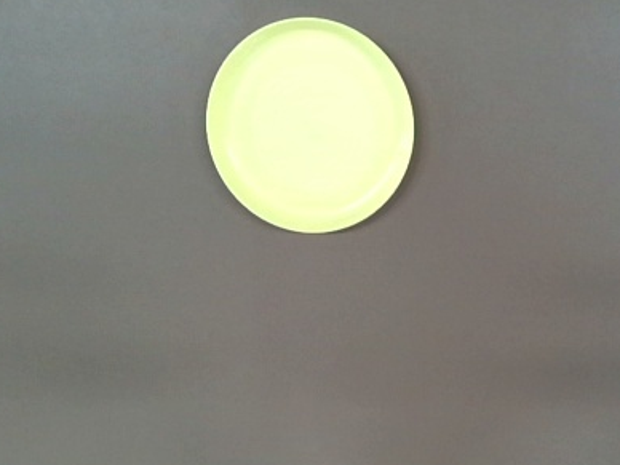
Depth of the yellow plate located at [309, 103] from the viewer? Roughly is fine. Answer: 56 cm.
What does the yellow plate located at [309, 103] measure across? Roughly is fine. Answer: 18 cm.
